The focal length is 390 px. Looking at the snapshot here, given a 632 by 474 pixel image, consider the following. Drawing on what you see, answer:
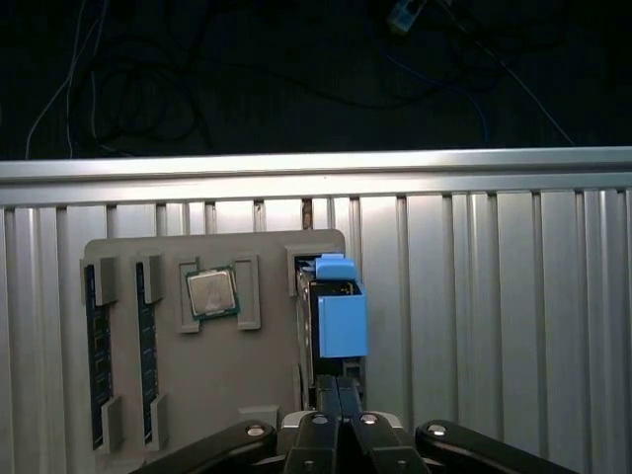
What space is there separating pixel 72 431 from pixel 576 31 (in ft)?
5.132

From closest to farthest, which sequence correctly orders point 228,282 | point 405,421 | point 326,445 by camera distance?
point 326,445 → point 228,282 → point 405,421

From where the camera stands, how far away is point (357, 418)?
115 millimetres

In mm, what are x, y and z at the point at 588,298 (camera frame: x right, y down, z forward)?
(240, 50, 340)

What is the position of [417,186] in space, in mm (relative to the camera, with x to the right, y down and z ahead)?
(86, -48, 332)

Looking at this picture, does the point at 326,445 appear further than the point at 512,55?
No

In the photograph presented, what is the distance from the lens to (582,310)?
0.340 metres

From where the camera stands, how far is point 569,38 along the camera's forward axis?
1197 millimetres

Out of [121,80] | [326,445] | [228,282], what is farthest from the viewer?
[121,80]

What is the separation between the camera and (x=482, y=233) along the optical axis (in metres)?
0.336

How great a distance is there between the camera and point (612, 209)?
341 mm

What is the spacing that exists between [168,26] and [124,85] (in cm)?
21.3

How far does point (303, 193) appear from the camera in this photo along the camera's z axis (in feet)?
1.073

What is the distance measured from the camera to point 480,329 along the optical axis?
13.19 inches

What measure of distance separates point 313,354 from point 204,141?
106.2 centimetres

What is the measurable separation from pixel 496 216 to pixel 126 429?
0.353 metres

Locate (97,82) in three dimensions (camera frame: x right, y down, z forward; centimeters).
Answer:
(-63.2, -46.2, 111.7)

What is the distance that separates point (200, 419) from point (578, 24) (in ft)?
4.949

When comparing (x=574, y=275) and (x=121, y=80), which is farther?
(x=121, y=80)

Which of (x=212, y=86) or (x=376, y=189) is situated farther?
(x=212, y=86)

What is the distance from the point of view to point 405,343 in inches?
13.05

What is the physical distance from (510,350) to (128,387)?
320 mm

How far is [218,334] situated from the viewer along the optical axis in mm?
314
